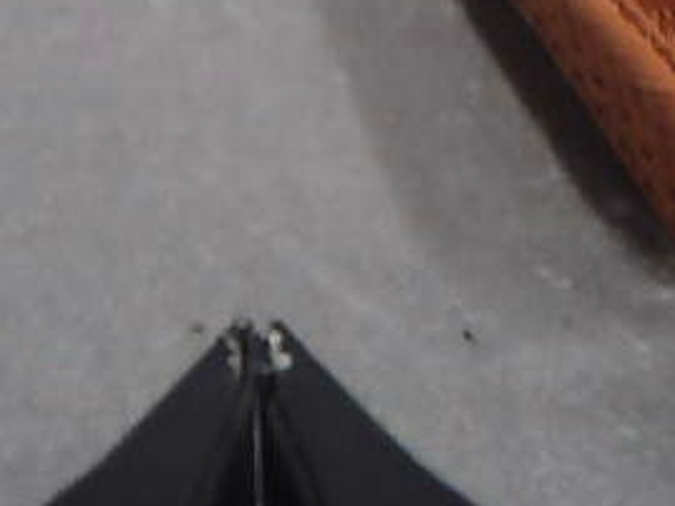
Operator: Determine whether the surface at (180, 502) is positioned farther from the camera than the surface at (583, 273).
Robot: No
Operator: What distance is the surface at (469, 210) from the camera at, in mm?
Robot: It's roughly 352 mm from the lens.
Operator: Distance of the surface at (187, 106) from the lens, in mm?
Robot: It's roughly 379 mm from the lens.
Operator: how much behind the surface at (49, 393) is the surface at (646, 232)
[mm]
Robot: The surface at (646, 232) sits 77 mm further back.
